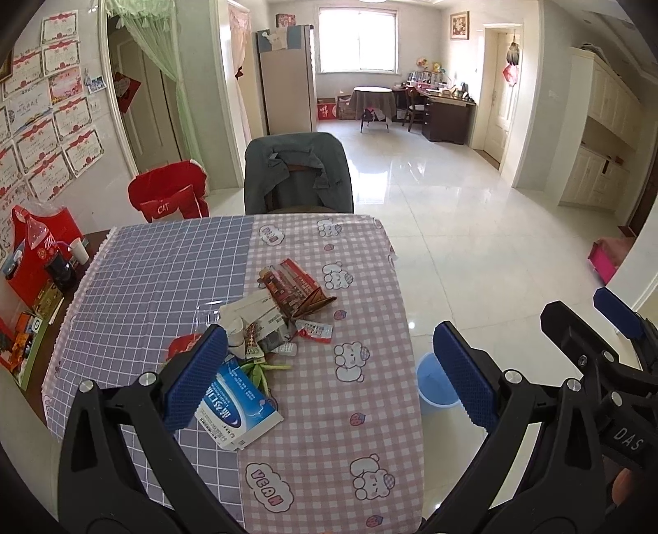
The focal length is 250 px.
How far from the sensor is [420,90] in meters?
3.24

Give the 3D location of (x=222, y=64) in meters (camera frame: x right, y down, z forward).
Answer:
(-0.928, -1.620, 1.576)

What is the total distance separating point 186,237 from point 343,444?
2.274 ft

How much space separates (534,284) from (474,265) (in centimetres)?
51.6

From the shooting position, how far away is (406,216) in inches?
77.50

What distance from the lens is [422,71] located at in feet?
12.51

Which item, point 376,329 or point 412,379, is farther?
point 376,329

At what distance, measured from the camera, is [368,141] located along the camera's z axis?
331.9 cm

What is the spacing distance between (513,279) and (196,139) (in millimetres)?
2888

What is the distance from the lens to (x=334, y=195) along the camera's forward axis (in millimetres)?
1275

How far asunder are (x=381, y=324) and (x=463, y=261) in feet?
4.47

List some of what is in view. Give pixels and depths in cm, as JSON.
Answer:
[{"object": "red printed packet", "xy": [294, 287], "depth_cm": 53.6}, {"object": "counter", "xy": [362, 452], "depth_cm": 30.2}, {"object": "blue bucket", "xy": [435, 388], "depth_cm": 92.9}]

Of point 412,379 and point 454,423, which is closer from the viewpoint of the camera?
point 412,379

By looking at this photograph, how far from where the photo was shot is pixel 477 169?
2713 mm

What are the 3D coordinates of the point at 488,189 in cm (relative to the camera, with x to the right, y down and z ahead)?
(172.6, -70.2, 232.9)

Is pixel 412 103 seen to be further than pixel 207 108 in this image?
Yes

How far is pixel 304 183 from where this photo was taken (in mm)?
1285

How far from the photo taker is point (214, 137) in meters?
2.03
